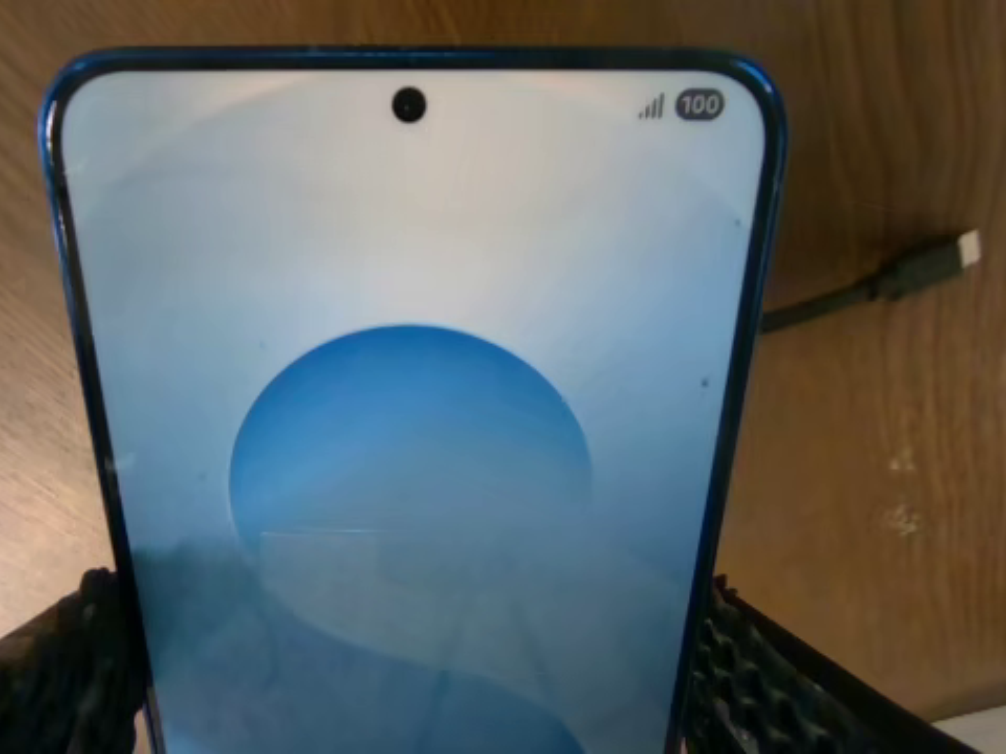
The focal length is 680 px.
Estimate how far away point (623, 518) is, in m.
0.08
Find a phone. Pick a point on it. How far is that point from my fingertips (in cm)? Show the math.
Where the fingertips would meet: pixel (421, 619), depth ≈ 9.5 cm
Phone: pixel (416, 248), depth ≈ 7.2 cm
Forward = object depth − fingertip depth = 7.2 − 9.5 = -2.3 cm
Right of the fingertips ≈ 0.0 cm
Down from the fingertips ≈ -4.7 cm
Distance = √(forward² + right² + down²) = √((-2.3)² + 0.0² + (-4.7)²) = 5.2 cm
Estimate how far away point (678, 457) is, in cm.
7.8
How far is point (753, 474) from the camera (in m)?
0.23
